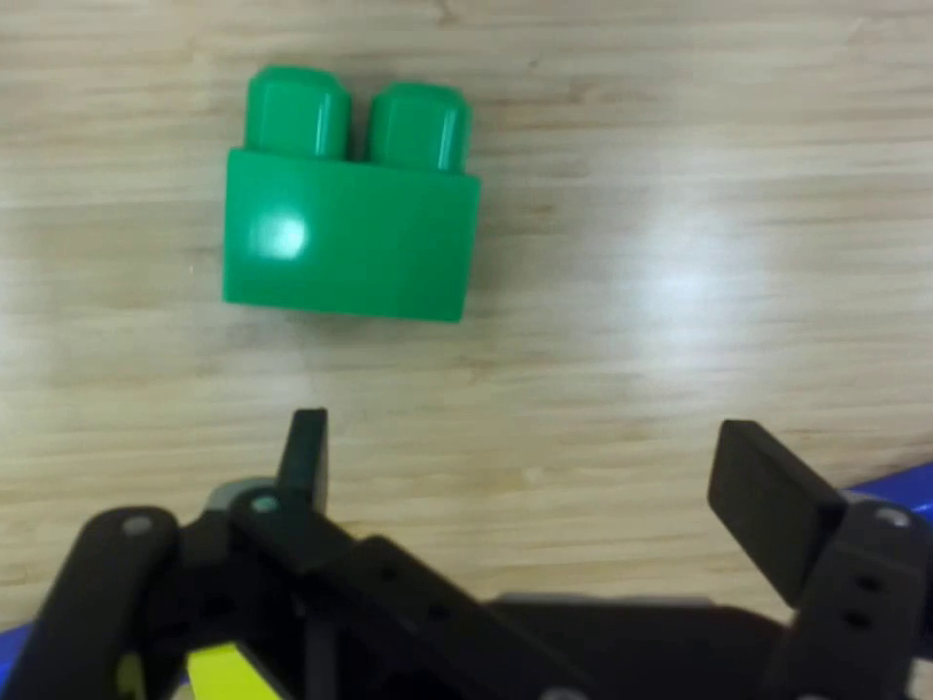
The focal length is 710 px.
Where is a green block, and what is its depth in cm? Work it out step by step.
Location: (360, 237)
Edges: (227, 180), (478, 208)
Apparent span = √((478 - 227)² + (208 - 180)²) = 253 px
Real span ≈ 6.3 cm
Depth = focal length × real span / apparent span = 710 × 6.3 / 253 = 17.7 cm
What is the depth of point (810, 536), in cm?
12.6
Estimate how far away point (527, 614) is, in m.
0.092
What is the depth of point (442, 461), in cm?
24.1
